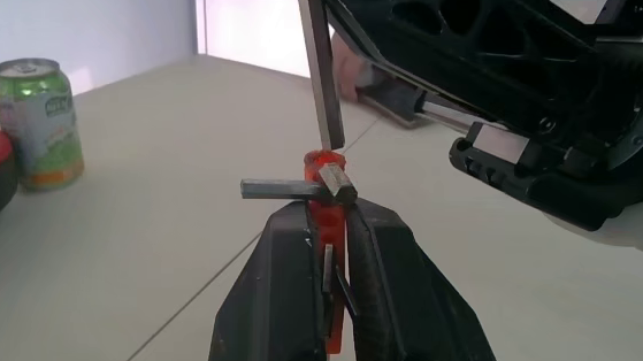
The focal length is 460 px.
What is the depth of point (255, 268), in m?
0.072
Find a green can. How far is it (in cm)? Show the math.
Pixel: (29, 89)
Edges: (24, 59), (50, 188)
Apparent size = √((50 - 24)² + (188 - 59)²) = 132 px
Real size ≈ 12.5 cm
Depth = focal length × real size / apparent size = 460 × 12.5 / 132 = 43.6 cm
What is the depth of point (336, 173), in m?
0.091
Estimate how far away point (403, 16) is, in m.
0.081
